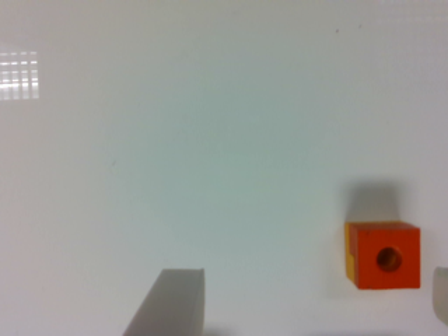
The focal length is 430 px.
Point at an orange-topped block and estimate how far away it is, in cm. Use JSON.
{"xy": [381, 248], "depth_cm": 27.6}
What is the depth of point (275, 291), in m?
0.308
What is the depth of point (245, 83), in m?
0.300
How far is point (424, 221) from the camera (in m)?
0.304
